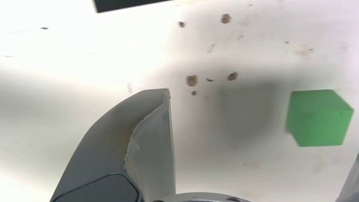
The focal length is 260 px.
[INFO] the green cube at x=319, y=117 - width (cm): 5.8
